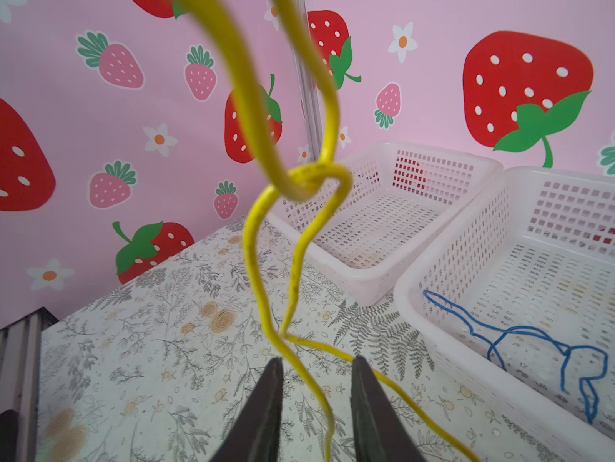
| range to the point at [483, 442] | 9.4 in |
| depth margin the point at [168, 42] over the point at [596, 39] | 7.2 in |
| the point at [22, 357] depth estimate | 17.0 in |
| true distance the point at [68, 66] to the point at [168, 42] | 6.6 in |
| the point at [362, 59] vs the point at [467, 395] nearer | the point at [467, 395] |
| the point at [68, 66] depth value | 17.0 in |
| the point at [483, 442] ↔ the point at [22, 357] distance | 25.4 in |
